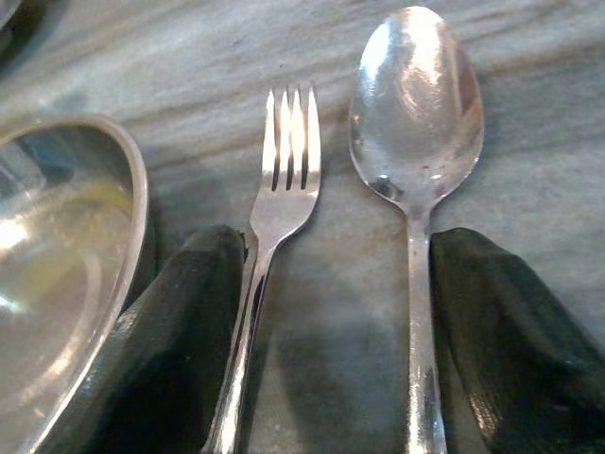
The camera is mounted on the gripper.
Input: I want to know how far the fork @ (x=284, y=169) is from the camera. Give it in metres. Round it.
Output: 0.13 metres
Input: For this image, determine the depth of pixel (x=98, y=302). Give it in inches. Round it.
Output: 5 inches
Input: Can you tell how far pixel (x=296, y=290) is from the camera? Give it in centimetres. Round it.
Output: 11 centimetres
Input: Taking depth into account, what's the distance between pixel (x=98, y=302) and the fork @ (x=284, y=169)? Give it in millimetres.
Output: 78 millimetres
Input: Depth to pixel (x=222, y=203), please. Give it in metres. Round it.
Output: 0.13 metres
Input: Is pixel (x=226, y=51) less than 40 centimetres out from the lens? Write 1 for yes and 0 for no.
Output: 1
